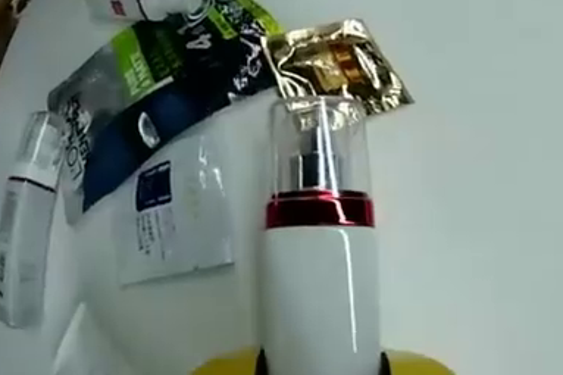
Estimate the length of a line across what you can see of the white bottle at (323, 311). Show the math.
True size ≈ 3.7 cm
Edge pixels: (262, 314), (378, 310)
Size in pixels = √((378 - 262)² + (314 - 310)²) = 116 px
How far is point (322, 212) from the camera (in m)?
0.094
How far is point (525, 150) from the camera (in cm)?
14.6
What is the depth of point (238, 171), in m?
0.136
